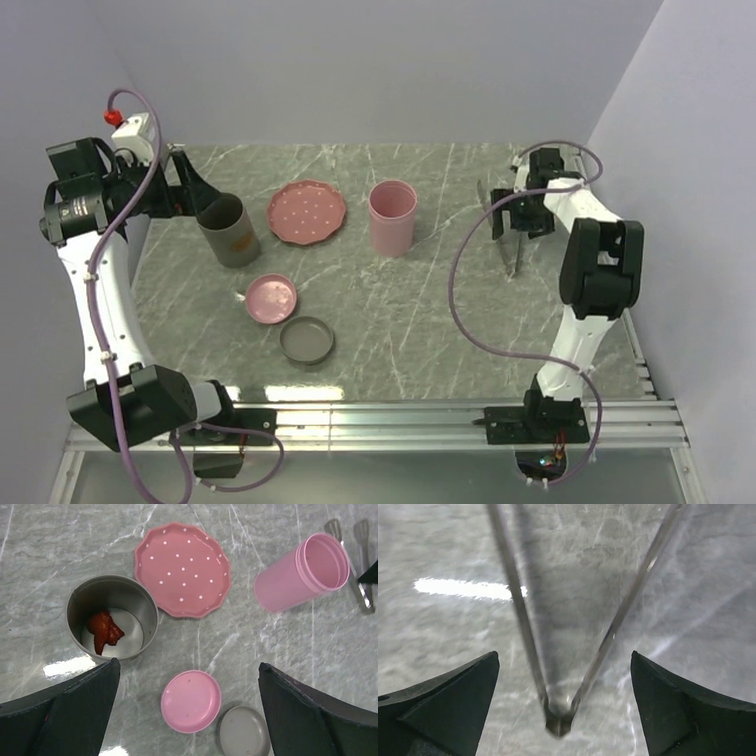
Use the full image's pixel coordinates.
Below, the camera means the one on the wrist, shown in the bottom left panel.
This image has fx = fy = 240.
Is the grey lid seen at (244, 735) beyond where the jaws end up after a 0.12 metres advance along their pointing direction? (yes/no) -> No
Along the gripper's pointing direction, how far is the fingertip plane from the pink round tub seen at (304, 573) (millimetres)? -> 273 millimetres
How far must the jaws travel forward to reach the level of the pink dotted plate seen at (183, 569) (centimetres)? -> 33.5 centimetres
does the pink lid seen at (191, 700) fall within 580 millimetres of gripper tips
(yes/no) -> Yes
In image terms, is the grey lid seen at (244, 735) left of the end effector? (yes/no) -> No
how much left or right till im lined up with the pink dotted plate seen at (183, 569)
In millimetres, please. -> Left: 28 millimetres
